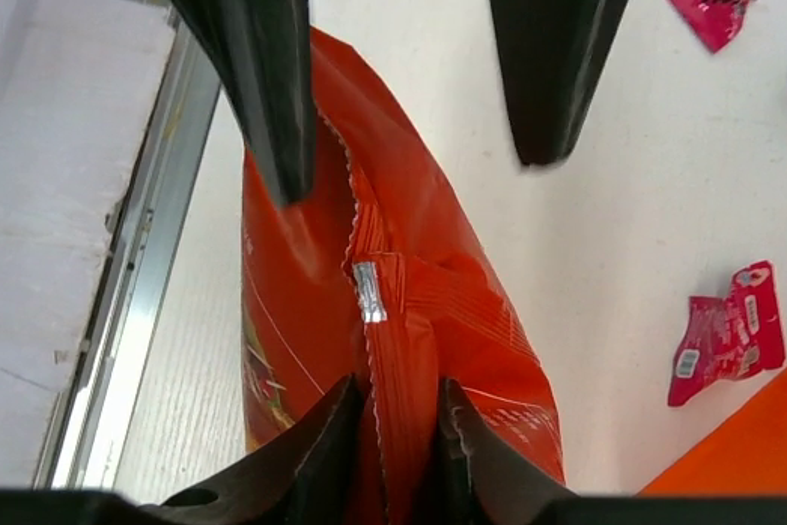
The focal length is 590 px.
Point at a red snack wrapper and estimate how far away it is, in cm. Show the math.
Location: (733, 340)
Opposite edges: (705, 297), (737, 380)
Size in the image = √((737 − 705)² + (380 − 297)²) = 89 px
Physical size ≈ 6.6 cm
Depth = focal length × physical size / size in the image = 590 × 6.6 / 89 = 43.8 cm
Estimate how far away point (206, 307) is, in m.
0.406
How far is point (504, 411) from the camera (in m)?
0.154
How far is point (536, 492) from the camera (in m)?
0.079
